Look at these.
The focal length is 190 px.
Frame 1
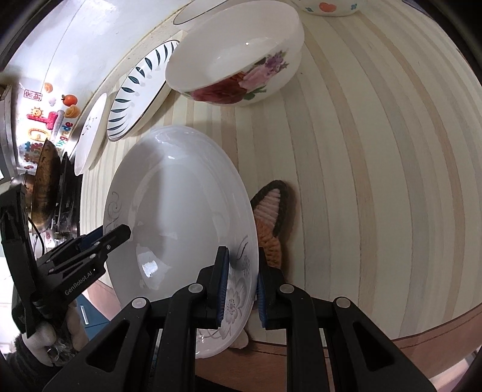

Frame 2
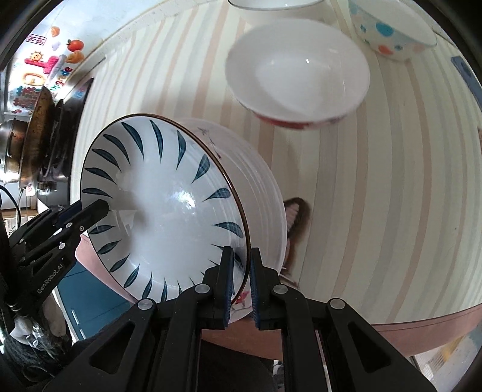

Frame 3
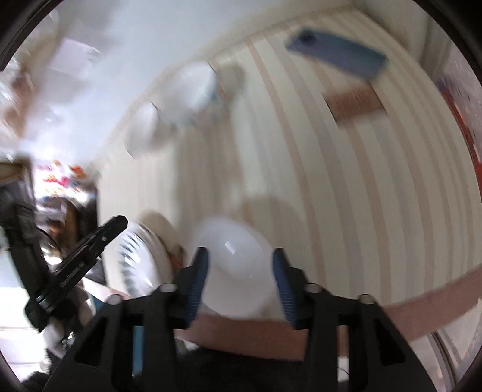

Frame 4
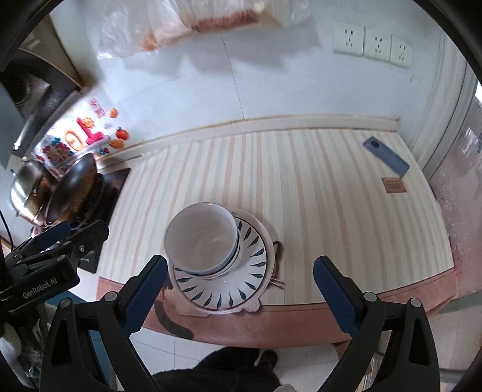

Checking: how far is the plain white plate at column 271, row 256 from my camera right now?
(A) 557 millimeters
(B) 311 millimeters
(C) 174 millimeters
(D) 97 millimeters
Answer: (B) 311 millimeters
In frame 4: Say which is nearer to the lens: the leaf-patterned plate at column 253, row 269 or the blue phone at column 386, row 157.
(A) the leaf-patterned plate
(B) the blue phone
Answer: (A) the leaf-patterned plate
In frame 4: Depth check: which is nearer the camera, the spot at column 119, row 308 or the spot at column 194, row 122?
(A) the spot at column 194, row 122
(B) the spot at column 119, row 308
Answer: (B) the spot at column 119, row 308
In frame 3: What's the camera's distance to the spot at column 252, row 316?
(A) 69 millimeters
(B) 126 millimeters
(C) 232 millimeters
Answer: (C) 232 millimeters
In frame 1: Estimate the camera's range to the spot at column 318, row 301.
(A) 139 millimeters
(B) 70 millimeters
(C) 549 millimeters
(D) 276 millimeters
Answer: (B) 70 millimeters
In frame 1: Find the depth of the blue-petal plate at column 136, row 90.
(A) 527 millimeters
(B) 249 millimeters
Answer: (B) 249 millimeters
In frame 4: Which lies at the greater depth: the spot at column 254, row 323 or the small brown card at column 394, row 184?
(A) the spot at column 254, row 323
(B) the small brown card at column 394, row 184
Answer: (B) the small brown card at column 394, row 184
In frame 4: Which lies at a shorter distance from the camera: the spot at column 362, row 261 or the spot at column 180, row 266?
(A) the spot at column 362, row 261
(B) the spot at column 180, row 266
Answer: (B) the spot at column 180, row 266
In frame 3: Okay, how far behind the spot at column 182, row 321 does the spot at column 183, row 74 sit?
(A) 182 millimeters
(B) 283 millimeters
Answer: (A) 182 millimeters
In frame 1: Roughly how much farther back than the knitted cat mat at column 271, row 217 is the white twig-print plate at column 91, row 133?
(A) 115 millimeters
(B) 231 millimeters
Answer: (B) 231 millimeters
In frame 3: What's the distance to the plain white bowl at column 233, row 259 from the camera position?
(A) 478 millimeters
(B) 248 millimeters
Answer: (B) 248 millimeters
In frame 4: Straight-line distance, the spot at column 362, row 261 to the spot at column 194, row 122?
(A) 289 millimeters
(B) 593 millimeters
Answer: (B) 593 millimeters
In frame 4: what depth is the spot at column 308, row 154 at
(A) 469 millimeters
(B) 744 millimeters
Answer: (A) 469 millimeters
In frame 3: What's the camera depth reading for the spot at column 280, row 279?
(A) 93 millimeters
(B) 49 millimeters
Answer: (A) 93 millimeters
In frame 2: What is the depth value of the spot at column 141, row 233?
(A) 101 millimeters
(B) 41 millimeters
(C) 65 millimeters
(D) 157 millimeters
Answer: (D) 157 millimeters
